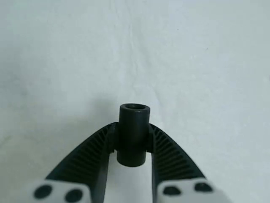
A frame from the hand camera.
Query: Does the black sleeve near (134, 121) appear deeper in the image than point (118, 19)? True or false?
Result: False
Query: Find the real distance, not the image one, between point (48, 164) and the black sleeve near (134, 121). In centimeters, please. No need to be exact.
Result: 8 cm
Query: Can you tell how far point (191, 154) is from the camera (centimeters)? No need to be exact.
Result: 15 cm
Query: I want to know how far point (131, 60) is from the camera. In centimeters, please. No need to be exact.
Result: 16 cm
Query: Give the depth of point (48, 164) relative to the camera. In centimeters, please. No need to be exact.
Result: 15 cm
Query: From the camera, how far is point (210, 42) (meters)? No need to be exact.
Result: 0.16 m
